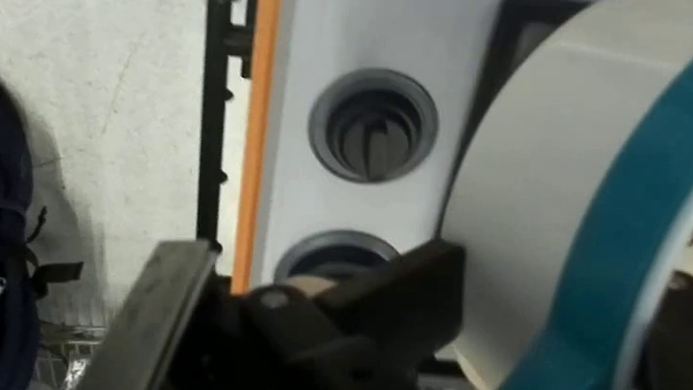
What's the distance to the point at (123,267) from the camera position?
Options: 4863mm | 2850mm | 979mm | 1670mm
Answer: 979mm
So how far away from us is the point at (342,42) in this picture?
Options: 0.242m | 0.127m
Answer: 0.242m
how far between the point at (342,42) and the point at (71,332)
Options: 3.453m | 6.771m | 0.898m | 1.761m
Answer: 0.898m
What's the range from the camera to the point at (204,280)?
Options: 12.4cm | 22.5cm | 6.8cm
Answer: 12.4cm
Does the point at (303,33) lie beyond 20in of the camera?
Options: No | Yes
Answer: No
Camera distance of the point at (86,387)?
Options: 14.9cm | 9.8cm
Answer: 9.8cm
